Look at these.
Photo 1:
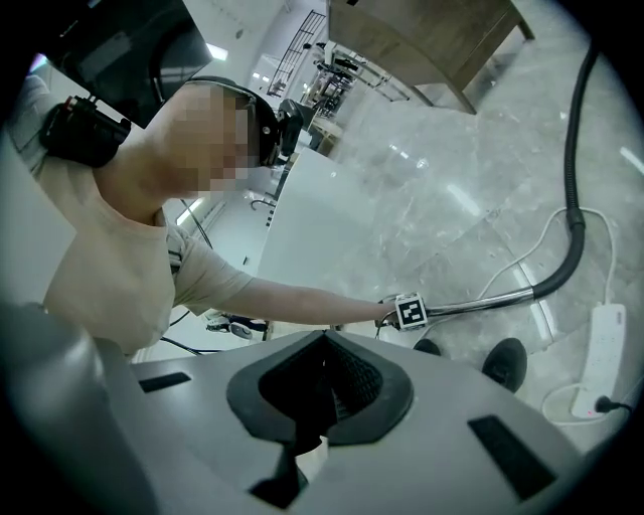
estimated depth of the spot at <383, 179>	942 mm
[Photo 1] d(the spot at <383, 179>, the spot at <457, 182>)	563 mm
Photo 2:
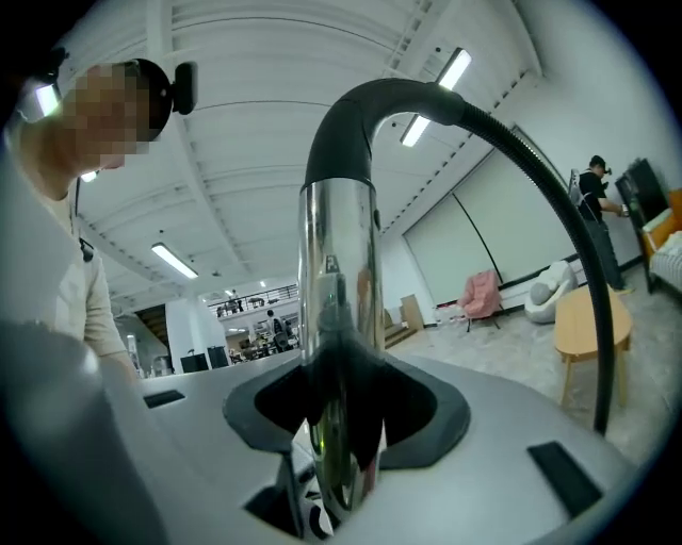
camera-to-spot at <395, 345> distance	3514 mm
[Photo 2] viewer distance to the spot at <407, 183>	2744 mm
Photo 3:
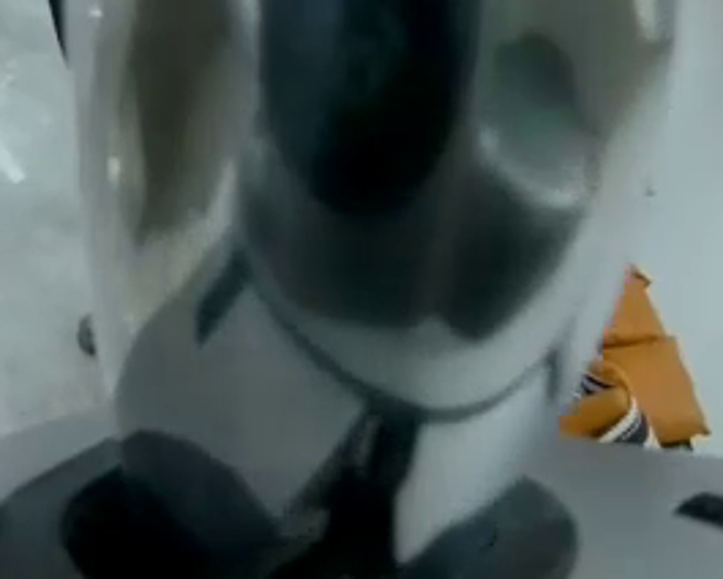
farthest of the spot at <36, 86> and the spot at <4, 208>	The spot at <36, 86>
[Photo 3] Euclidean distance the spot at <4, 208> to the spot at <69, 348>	313 mm
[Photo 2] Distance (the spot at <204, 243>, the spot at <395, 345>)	4415 mm
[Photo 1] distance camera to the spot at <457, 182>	445 mm
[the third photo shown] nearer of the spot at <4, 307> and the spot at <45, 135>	The spot at <4, 307>
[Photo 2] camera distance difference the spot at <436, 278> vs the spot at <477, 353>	1985 mm
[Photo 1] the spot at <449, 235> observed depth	450 mm
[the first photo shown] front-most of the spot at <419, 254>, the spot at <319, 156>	The spot at <419, 254>
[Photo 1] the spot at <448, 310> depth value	376 mm
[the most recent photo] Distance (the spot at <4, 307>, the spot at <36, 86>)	593 mm
